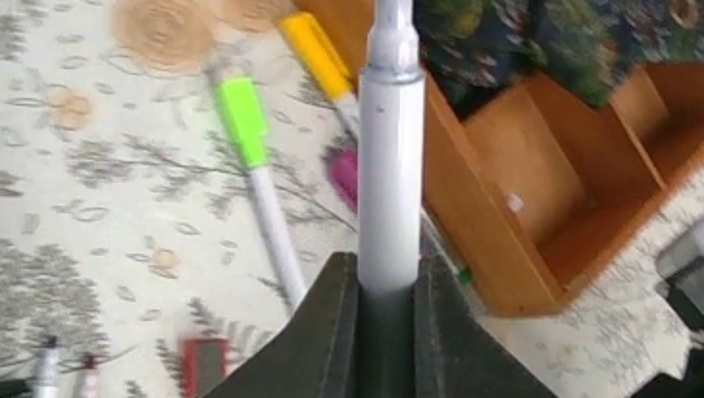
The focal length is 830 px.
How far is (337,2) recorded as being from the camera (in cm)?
33.5

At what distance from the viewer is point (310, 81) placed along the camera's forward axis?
0.359 meters

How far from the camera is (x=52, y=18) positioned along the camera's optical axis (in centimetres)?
31.3

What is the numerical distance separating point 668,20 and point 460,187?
0.455 ft

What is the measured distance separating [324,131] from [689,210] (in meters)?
0.228

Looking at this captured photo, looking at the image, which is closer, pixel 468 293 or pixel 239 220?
pixel 239 220

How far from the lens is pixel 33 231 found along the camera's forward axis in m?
0.300

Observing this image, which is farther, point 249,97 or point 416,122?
point 249,97

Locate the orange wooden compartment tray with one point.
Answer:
[545,220]

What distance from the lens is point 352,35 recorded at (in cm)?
33.9

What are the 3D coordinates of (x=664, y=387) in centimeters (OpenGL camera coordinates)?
(10.8, -6.5, -28.2)

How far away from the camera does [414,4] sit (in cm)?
32.7

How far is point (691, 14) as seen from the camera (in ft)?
1.279

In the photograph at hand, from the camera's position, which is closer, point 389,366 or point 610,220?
point 389,366

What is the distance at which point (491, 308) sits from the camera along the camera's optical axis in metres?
0.379

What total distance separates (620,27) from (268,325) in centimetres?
20.6

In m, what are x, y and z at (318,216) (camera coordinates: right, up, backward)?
(-0.013, -0.007, -0.351)

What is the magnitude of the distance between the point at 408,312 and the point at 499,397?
3.9cm
